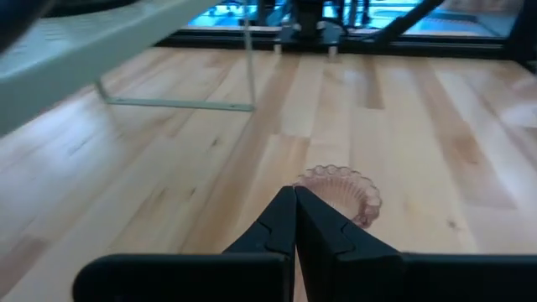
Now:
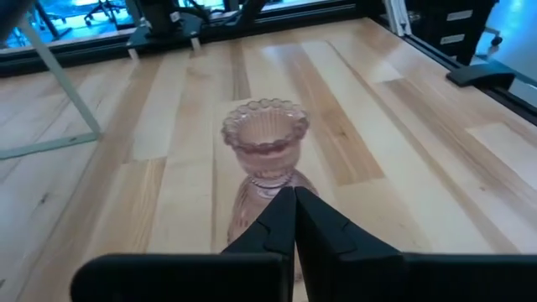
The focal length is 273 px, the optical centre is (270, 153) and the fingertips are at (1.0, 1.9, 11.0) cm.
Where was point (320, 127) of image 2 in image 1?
[450, 150]
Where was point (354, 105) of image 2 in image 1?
[488, 139]
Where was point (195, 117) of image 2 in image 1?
[333, 113]
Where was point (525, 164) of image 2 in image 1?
out of view
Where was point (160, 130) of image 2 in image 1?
[303, 116]
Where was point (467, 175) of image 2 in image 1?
out of view
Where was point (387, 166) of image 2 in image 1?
[520, 200]
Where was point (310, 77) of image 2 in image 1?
[443, 105]
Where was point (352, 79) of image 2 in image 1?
[487, 115]
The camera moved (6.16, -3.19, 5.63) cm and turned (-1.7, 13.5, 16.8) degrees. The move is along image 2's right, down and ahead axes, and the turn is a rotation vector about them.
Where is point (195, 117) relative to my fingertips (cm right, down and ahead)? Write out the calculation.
Same point in image 1: (333, 113)
Lens distortion: small
Without the rotation = (333, 113) rotated by (1.7, -13.5, -16.8) degrees = (254, 99)
Disparity in x = 254 - 195 = 59 px
Pixels from centre = 254 - 270 = -16 px
Depth = (focal length · move right - pixels from centre · move ahead) / disparity = (273 · 6.16 - (-16) · 5.63) / 59 = (1681.68 - (-90.08)) / 59 = 1771.76 / 59 = 30.0 cm
Right of the camera = (x - centre x) · depth / focal length = (195 - 270) · 30.0 / 273 = -8.2 cm
Down from the camera = (y - centre y) · depth / focal length = (117 - 153) · 30.0 / 273 = -4.0 cm
From the fingertips = (right, down, depth) - fingertips = (-8.2, -4.0, 30.0) - (1.0, 1.9, 11.0) = (-9.2, -5.9, 19.0) cm
Between the fingers? no
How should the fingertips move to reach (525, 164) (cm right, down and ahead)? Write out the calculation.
Same point in image 1: out of view, so can't triangulate
Depth by eye ≈ 20.0 cm
Right of the camera ≈ 19.0 cm
Down from the camera ≈ 0.8 cm
From the fingertips = (right, down, depth) - fingertips = (19.0, 0.8, 20.0) - (1.0, 1.9, 11.0) = (18.0, -1.1, 9.0) cm
Between the fingers? no
